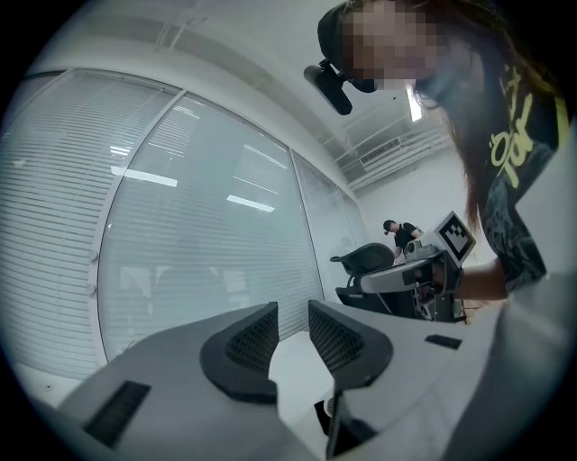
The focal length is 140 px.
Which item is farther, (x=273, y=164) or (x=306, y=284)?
(x=273, y=164)

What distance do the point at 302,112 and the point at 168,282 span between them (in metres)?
2.807

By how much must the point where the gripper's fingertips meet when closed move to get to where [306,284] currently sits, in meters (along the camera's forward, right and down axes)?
(0.710, 0.092, 0.274)

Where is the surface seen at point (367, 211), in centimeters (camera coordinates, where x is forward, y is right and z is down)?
(288.8, 176.3, -50.7)

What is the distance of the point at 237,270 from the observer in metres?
0.545

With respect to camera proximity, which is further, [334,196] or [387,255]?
[334,196]

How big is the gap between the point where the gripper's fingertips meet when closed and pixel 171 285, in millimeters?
480

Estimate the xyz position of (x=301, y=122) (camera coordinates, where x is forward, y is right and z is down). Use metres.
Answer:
(2.064, 0.191, -2.022)

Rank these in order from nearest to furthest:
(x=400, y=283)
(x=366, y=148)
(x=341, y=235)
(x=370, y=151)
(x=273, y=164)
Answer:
(x=400, y=283) → (x=273, y=164) → (x=341, y=235) → (x=370, y=151) → (x=366, y=148)

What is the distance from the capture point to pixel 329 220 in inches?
55.13

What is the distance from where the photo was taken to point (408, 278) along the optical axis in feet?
0.443

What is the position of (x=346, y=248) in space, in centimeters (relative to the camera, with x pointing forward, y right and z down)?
(148.6, 63.5, 18.3)

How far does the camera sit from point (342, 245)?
4.641 ft

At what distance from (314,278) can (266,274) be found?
0.387 m

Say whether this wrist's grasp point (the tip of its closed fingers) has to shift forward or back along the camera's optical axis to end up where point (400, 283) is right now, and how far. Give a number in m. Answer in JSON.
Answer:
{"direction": "forward", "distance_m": 0.029}

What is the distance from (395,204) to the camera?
2.500 metres

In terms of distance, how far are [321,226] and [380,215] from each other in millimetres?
2268

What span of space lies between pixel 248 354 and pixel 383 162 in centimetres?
334.0

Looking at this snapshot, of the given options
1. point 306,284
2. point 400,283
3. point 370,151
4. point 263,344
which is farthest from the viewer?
point 370,151

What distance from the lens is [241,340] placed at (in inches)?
2.42

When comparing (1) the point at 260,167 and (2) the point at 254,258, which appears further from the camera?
(1) the point at 260,167

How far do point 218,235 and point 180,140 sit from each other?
54.8 cm

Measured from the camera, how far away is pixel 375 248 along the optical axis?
524mm

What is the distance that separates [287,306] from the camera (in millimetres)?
657

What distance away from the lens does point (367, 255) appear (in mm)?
565

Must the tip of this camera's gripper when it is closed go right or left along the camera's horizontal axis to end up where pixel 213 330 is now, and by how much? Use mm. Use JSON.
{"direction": "left", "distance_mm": 50}

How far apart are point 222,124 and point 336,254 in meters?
1.420
